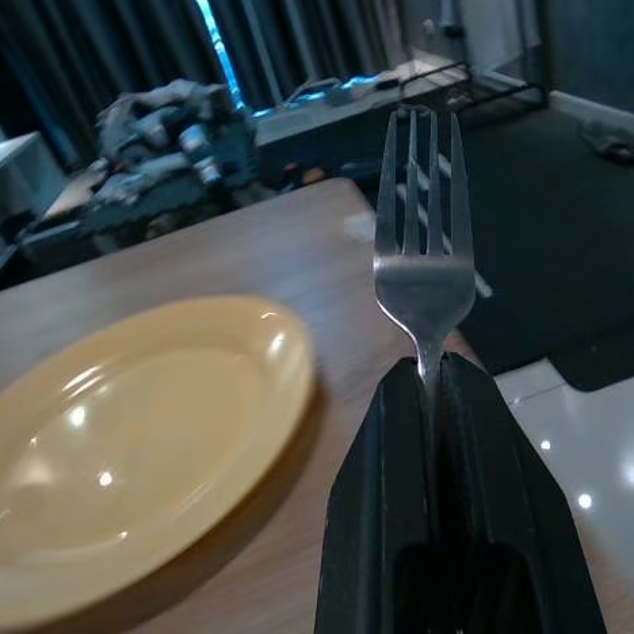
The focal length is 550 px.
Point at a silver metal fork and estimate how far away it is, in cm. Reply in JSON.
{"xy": [424, 291], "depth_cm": 11.7}
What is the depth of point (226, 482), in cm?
19.9
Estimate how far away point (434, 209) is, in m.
0.123
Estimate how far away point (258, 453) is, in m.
0.207
